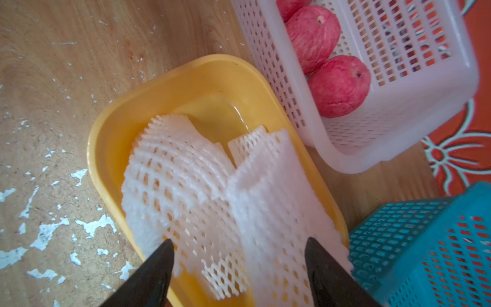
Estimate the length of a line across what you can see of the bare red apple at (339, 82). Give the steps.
Real size: about 6.5 cm
Opposite edges: (330, 59), (352, 111)
Apparent size = sqrt((352 - 330)^2 + (111 - 59)^2) = 56 px
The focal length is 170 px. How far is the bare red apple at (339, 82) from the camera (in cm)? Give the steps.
Depth = focal length * real size / apparent size = 170 * 6.5 / 56 = 19.7 cm
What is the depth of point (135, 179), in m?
0.136
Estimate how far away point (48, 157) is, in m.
0.168
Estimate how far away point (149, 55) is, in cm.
20.5
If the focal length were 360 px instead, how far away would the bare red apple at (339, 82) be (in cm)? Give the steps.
Depth = focal length * real size / apparent size = 360 * 6.5 / 56 = 41.8 cm
